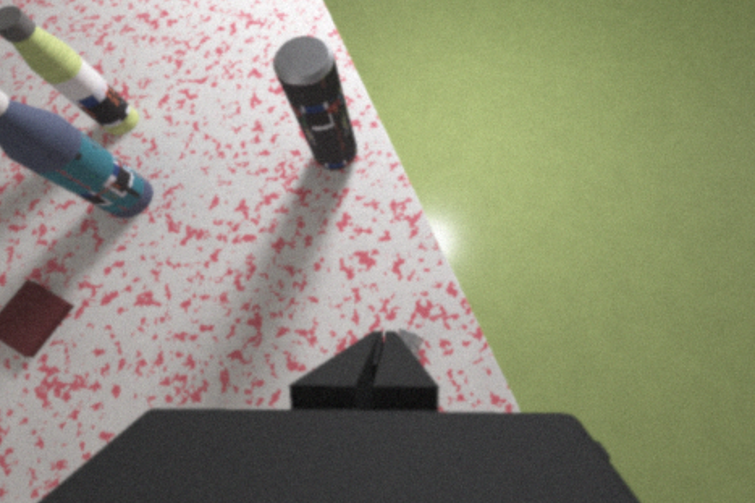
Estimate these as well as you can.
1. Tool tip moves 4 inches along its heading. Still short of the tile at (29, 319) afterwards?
Yes.
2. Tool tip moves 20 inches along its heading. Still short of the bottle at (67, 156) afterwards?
No.
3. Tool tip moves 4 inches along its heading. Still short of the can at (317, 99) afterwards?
Yes.
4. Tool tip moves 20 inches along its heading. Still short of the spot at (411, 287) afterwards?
No.
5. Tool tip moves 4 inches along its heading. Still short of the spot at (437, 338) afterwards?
Yes.
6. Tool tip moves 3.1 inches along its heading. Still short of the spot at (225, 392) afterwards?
Yes.
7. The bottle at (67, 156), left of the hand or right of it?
I'd say left.
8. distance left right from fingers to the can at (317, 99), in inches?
2.7 inches to the left, approximately.
